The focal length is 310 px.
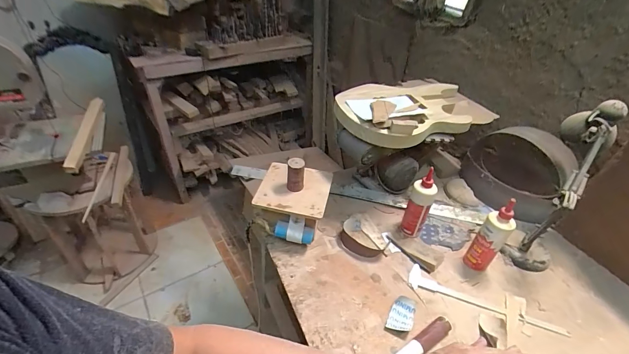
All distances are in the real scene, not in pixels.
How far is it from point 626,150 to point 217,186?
6.343 ft

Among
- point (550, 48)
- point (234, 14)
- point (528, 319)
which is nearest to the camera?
point (528, 319)

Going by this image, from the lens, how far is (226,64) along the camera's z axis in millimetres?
1491

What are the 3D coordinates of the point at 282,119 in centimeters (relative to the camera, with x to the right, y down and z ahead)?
(-22.1, -40.3, 214.6)

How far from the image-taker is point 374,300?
789mm

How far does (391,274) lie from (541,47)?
0.865 metres

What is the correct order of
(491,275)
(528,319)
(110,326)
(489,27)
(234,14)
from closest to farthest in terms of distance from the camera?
(110,326) < (528,319) < (491,275) < (489,27) < (234,14)

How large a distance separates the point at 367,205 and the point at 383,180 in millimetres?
109

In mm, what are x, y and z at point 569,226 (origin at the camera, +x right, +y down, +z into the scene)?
(784, 151, 944)

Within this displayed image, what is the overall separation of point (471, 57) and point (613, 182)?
25.04 inches

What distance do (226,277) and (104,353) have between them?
1.436m

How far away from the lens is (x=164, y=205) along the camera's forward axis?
1.865 meters

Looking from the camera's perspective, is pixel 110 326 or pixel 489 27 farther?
pixel 489 27

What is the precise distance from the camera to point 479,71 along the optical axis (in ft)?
3.997

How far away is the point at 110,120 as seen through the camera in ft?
5.516

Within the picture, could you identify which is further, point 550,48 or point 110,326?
point 550,48

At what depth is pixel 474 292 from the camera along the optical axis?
829mm

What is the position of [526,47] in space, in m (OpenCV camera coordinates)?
(0.703, -0.427, 1.016)

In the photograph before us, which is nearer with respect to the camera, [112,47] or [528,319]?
[528,319]

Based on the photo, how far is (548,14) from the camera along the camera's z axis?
92.8 centimetres

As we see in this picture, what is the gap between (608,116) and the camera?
0.743 meters

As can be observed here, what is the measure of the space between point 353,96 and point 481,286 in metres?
0.662

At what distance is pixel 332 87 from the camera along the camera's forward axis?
1.935 m
